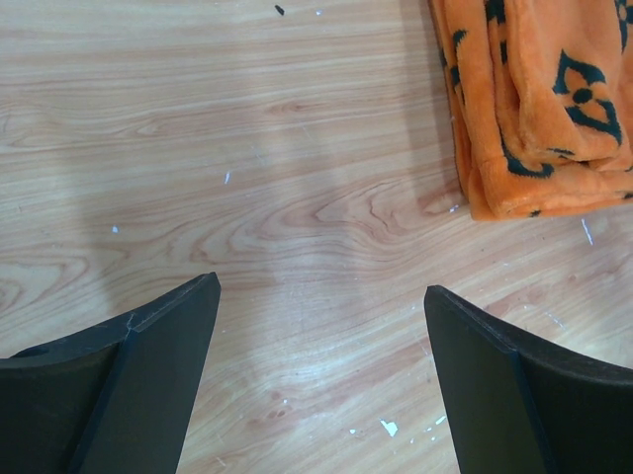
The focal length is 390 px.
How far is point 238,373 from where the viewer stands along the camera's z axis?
0.216 meters

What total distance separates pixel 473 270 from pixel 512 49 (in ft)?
0.490

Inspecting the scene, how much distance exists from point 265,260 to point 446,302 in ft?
0.412

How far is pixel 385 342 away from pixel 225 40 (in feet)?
0.691

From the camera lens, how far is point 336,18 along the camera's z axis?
9.96 inches

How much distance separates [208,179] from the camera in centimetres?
21.5

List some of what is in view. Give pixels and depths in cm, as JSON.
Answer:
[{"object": "pillowcase", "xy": [539, 99], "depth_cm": 22.3}]

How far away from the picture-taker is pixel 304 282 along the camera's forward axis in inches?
9.25

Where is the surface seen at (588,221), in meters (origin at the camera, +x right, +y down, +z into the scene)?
(0.244, -0.017, 0.349)

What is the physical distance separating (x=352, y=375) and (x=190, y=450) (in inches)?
4.01

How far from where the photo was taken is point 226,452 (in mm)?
211

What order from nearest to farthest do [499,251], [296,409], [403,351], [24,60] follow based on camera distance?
[24,60]
[296,409]
[403,351]
[499,251]

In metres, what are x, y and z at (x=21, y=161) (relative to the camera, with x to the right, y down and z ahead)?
(-0.143, -0.037, 0.180)

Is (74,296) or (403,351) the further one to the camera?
(403,351)

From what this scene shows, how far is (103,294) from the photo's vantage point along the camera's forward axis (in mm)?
191

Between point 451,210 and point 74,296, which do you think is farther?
point 451,210

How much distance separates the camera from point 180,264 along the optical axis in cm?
20.7

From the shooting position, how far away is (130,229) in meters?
0.198
